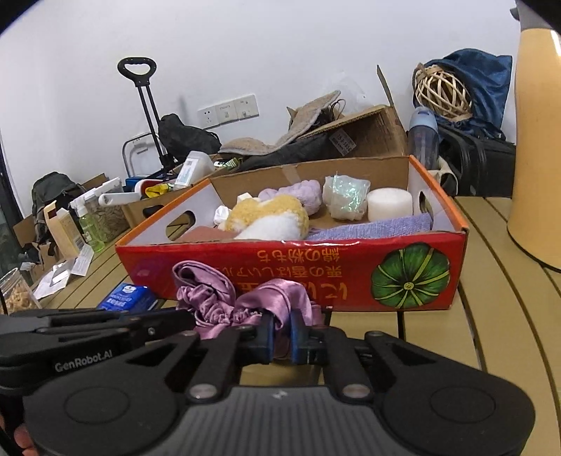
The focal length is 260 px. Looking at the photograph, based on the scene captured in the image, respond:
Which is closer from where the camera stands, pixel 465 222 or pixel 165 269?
pixel 465 222

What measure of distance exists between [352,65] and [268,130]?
0.407 meters

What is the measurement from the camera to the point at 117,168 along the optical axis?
1.167 metres

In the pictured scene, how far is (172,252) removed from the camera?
8.35 inches

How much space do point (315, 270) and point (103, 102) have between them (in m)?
1.480

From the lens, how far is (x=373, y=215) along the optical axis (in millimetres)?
304

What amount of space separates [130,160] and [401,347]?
1425 millimetres

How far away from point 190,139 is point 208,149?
0.080m

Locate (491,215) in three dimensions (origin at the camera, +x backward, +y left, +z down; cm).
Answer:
(-26.9, -28.9, -5.2)

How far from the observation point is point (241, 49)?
29.66 inches

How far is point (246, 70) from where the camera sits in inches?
31.50

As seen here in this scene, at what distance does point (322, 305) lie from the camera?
0.202m

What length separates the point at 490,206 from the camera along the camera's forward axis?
0.289 metres

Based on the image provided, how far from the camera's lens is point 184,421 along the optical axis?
1.72 inches

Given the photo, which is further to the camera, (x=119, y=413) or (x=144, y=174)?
(x=144, y=174)

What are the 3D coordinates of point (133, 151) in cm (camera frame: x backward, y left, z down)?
(-109.3, 74.5, -51.8)

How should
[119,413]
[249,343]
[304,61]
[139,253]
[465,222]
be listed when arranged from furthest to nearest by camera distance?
1. [304,61]
2. [139,253]
3. [465,222]
4. [249,343]
5. [119,413]

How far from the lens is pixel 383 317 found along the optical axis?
7.32 inches

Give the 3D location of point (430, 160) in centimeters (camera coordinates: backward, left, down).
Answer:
(-42.8, -29.3, -18.3)

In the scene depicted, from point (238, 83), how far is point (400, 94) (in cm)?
60.1

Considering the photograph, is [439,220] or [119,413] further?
[439,220]

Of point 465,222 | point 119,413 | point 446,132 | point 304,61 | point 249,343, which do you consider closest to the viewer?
point 119,413

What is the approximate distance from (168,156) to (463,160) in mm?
868
